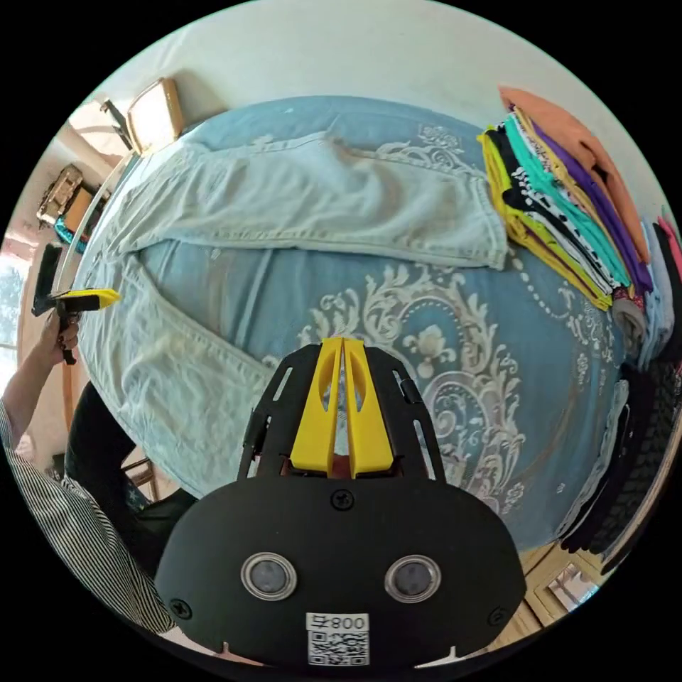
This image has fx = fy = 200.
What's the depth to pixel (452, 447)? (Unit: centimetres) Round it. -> 26 centimetres
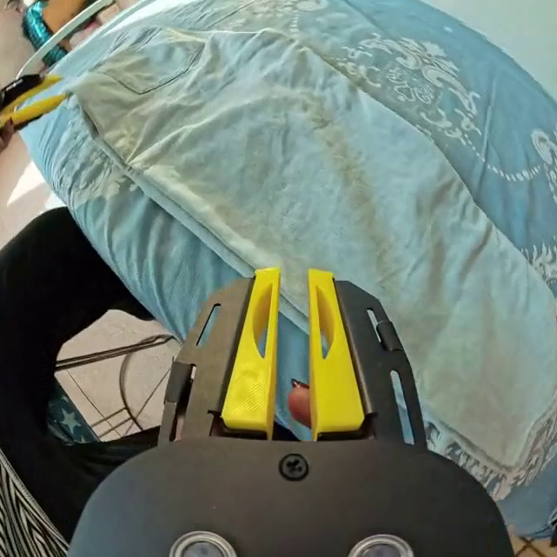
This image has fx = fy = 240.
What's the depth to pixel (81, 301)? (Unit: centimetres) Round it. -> 48 centimetres
